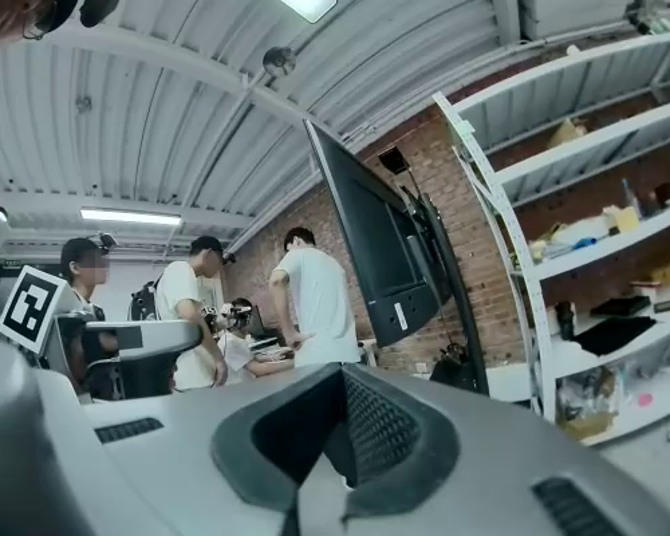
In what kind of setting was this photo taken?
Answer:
It was taken indoors, in a workshop-like room with a brick wall and a corrugated ceiling.
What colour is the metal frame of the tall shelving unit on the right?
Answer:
White
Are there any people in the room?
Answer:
Yes, several
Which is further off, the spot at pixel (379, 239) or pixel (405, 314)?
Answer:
The spot at pixel (379, 239).
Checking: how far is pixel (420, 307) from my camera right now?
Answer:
21.4 in.
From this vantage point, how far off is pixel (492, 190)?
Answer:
26.9 in.
